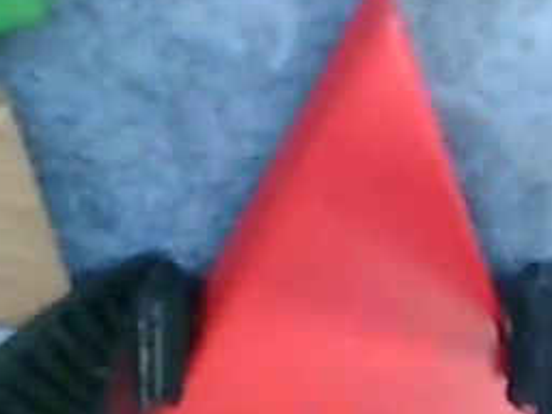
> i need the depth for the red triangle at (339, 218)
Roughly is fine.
Estimated at 11 centimetres.
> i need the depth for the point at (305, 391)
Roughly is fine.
Estimated at 13 centimetres.
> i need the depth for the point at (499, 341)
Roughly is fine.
Estimated at 13 centimetres.
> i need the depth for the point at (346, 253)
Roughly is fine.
Estimated at 12 centimetres.
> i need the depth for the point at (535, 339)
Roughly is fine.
Estimated at 11 centimetres.
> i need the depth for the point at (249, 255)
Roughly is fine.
Estimated at 12 centimetres.
